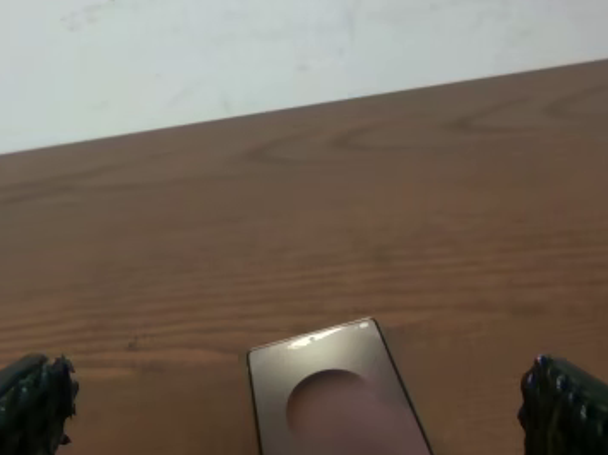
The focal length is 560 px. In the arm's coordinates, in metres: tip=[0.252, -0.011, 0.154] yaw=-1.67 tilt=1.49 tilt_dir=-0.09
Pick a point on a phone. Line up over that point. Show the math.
Phone: pixel (345, 447)
Where the gripper would land: below the picture
Offset right in the picture ~ 0.002 m
Offset up in the picture ~ 0.091 m
Picture right, in the arm's axes = (cos(yaw), sin(yaw)) = (cos(-1.67), sin(-1.67)) = (-0.099, -0.995)
Picture up, in the arm's axes = (-sin(yaw), cos(yaw)) = (0.995, -0.099)
Move = offset right * picture right + offset up * picture up = 0.002 * (-0.099, -0.995) + 0.091 * (0.995, -0.099) = (0.090, -0.011) m
Goal = tip + move = (0.252, -0.011) + (0.090, -0.011) = (0.342, -0.022) m
Distance to move = sqrt(0.090**2 + (-0.011)**2) = 0.091 m
Lined up to begin with (within 0.02 m)? 0.091 >= 0.02, so no
